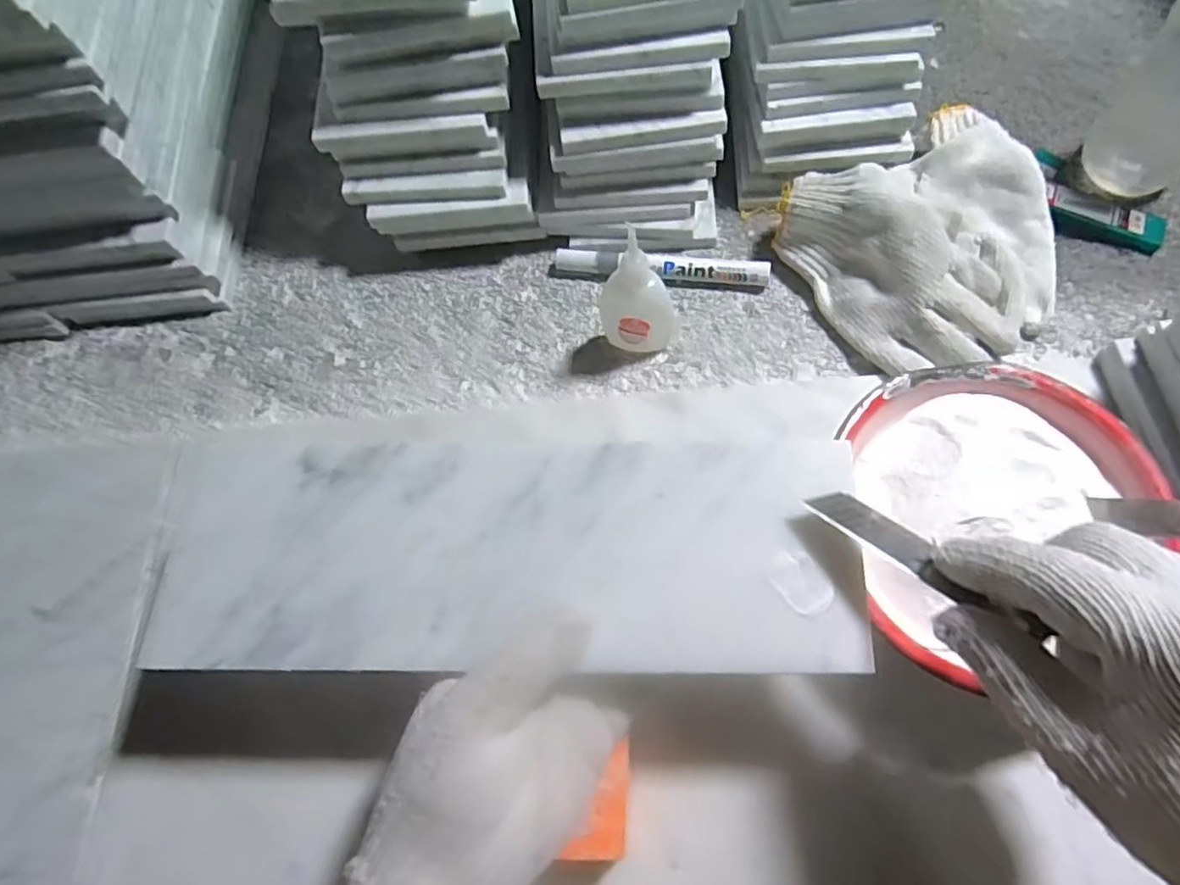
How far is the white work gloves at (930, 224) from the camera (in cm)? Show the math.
Opposite edges: (772, 242), (1055, 242)
Real size across the view ~ 17.9 cm
Apparent size = 1055 - 772 = 283 px
Focal length ~ 680 px
Depth = focal length * real size / apparent size = 680 * 17.9 / 283 = 43.0 cm
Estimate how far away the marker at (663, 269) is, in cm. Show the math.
Opposite edges: (551, 261), (771, 276)
Real size across the view ~ 14.7 cm
Apparent size = sqrt((771 - 551)**2 + (276 - 261)**2) = 221 px
Depth = focal length * real size / apparent size = 680 * 14.7 / 221 = 45.2 cm
